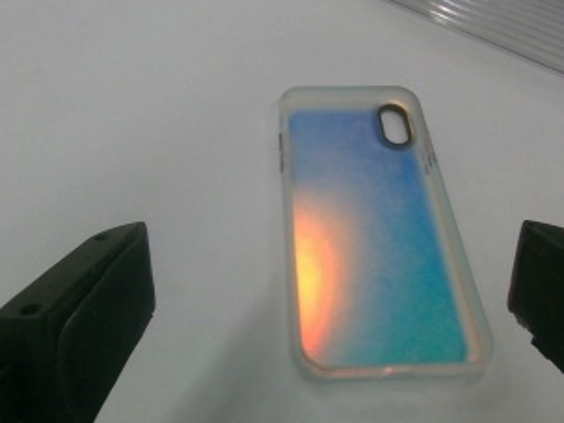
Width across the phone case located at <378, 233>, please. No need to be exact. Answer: about 8 cm
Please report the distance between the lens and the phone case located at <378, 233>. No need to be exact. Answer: about 18 cm
